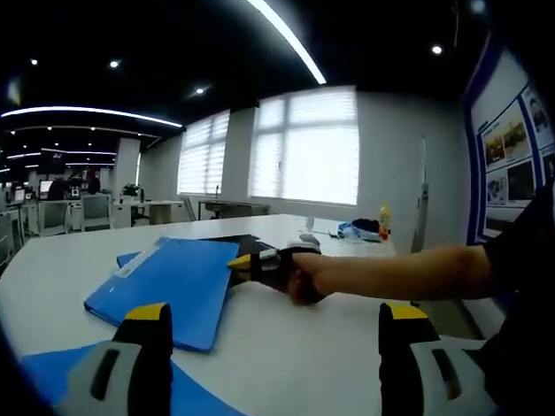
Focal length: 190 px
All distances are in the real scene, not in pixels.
Q: distance between pixel (x=293, y=99) and pixel (x=270, y=326)? No need to be exact. Tell me briefly. Straight-line distance, pixel (x=293, y=99) to pixel (x=270, y=326): 3.1 m.
Q: distance between pixel (x=181, y=290) and pixel (x=268, y=184)? No need to be exact. Tell me briefly. Straight-line distance, pixel (x=181, y=290) to pixel (x=268, y=184): 2.7 m.
Q: distance between pixel (x=312, y=80) and pixel (x=285, y=256)? No need to be exact. Tell me briefly. Straight-line distance, pixel (x=312, y=80) to pixel (x=285, y=256): 3.1 m.
Depth of pixel (x=312, y=80) from the viewer? No need to be exact. Use a full sentence. Pixel (x=312, y=80) has a depth from the camera of 2.5 m.
Checking: how far is pixel (x=285, y=256) from my camera right now? No need to be exact. Use a full sentence. Along the camera's viewing axis, pixel (x=285, y=256) is 0.4 m out.
Depth of pixel (x=268, y=184) from the viewer? No need to be exact. Use a full sentence. The distance between the lens and pixel (x=268, y=184) is 2.9 m.
Check if pixel (x=270, y=326) is closer to camera than pixel (x=181, y=290). True or false? true
